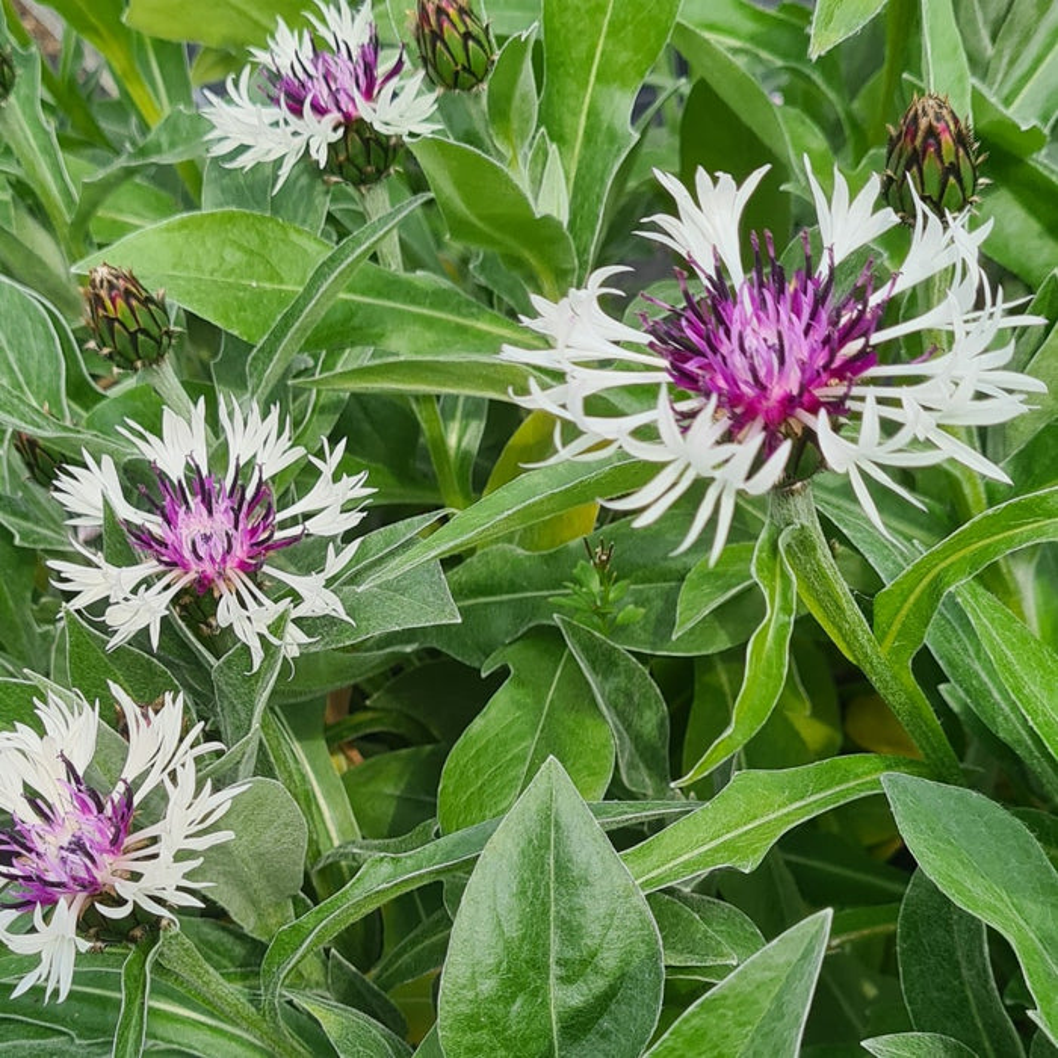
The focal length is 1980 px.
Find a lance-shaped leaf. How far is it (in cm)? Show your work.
Pixel: (754, 818)
Opposite edges: (631, 869), (912, 761)
Apparent span = √((912 - 631)² + (869 - 761)²) = 301 px
Actual span ≈ 3.6 cm
Depth = focal length · actual span / apparent span = 1980 · 3.6 / 301 = 23.7 cm
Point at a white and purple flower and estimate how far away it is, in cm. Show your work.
Pixel: (779, 357)
Opposite edges: (520, 398), (1037, 321)
Apparent span = √((1037 - 520)² + (398 - 321)²) = 523 px
Actual span ≈ 5.9 cm
Depth = focal length · actual span / apparent span = 1980 · 5.9 / 523 = 22.3 cm
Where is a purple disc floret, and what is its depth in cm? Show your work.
Pixel: (768, 342)
Opposite edges: (650, 348), (871, 333)
Apparent span = √((871 - 650)² + (348 - 333)²) = 222 px
Actual span ≈ 2.5 cm
Depth = focal length · actual span / apparent span = 1980 · 2.5 / 222 = 22.3 cm
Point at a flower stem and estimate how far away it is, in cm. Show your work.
Pixel: (423, 399)
Opposite edges: (372, 185), (457, 508)
Apparent span = √((457 - 372)² + (508 - 185)²) = 334 px
Actual span ≈ 5.3 cm
Depth = focal length · actual span / apparent span = 1980 · 5.3 / 334 = 31.4 cm
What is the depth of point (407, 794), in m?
0.312
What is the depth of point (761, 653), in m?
0.220
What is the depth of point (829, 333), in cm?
22.2
